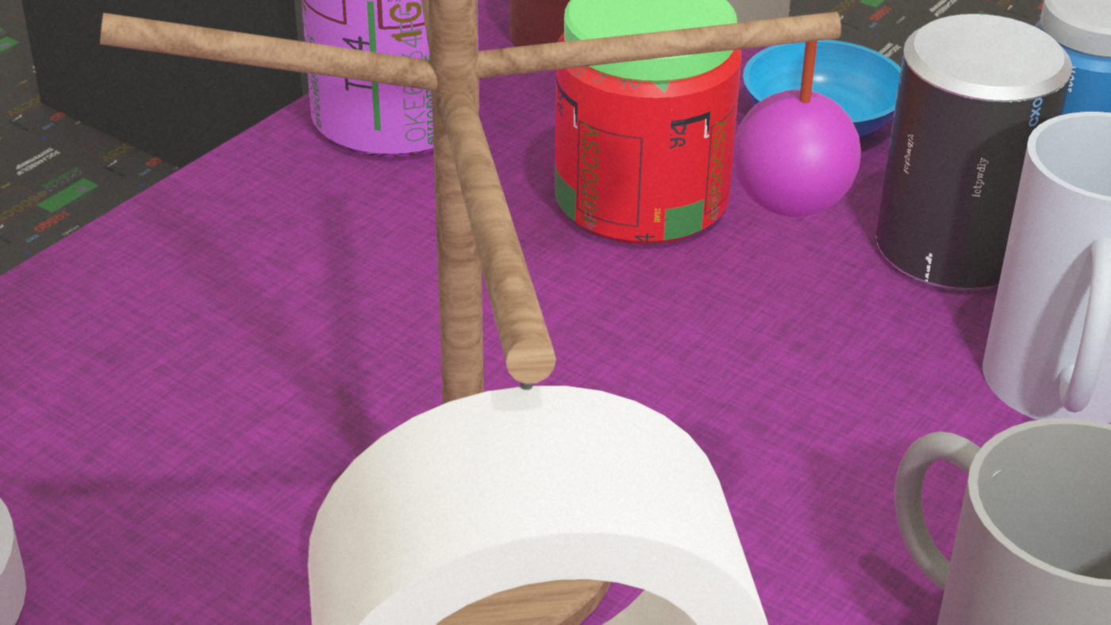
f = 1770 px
Of the point at column 156, row 262 and the mug @ column 1032, row 508, the lower depth value goes to the mug @ column 1032, row 508.
Of the ball @ column 796, row 154 and the point at column 410, row 110, the one nearer the lens is the ball @ column 796, row 154.
The camera sees the jar @ column 646, row 125 at a depth of 81 centimetres.
In the real scene, the ball @ column 796, row 154 and the can @ column 964, row 144 are separated by 23 centimetres, point to point.
